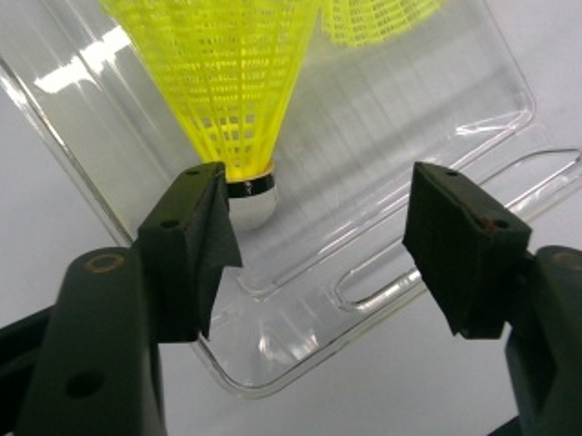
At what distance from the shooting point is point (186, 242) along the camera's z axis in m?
0.079

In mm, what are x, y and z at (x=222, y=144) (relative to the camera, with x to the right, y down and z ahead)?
(-22, -24, 128)

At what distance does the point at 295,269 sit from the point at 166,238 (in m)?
0.099

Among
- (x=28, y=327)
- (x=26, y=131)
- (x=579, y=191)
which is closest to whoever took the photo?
(x=28, y=327)

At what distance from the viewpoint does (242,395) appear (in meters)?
0.178

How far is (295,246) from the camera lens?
0.171 m

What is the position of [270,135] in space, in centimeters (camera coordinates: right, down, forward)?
(-0.7, -2.8, 13.5)

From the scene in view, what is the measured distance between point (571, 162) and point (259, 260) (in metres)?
0.149

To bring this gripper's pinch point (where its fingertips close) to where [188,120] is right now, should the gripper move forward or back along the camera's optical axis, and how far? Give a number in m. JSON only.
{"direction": "forward", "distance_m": 0.020}

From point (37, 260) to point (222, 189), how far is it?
0.334 ft

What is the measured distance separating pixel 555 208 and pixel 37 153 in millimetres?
225

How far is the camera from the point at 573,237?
18.2cm

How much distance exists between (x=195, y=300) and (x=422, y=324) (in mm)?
130

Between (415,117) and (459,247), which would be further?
(415,117)

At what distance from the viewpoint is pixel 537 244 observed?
180 mm

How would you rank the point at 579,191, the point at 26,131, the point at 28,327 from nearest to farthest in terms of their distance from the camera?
the point at 28,327, the point at 26,131, the point at 579,191

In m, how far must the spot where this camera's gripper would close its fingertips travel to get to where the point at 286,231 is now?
0.063

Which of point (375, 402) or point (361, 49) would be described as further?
point (375, 402)

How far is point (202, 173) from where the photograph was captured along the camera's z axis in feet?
0.347

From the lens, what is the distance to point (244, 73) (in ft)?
0.392

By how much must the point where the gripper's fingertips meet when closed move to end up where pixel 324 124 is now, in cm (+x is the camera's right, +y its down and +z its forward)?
(0.7, -3.5, 5.7)

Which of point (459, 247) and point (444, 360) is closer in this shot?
point (459, 247)

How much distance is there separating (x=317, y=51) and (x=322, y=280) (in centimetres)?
9.7

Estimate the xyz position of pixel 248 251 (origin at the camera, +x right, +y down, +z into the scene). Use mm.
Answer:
(-18, 14, 169)

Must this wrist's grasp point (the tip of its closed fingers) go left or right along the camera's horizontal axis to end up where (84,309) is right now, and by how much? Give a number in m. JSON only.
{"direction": "left", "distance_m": 0.041}

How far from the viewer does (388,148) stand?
16.9 centimetres

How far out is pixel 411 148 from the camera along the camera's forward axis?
0.556ft
